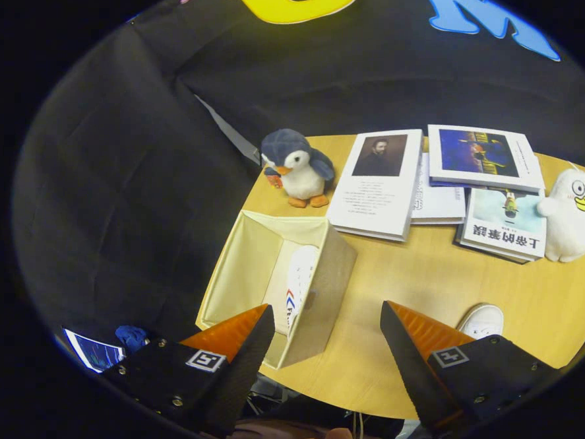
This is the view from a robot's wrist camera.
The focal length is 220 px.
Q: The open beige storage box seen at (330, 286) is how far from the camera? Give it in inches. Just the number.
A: 12.8
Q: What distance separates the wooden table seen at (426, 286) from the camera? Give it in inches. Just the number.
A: 12.5
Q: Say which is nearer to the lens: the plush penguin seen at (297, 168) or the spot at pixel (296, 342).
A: spot at pixel (296, 342)
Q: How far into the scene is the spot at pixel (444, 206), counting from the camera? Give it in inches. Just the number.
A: 12.1
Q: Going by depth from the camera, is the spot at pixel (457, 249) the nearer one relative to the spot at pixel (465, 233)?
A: Nope.
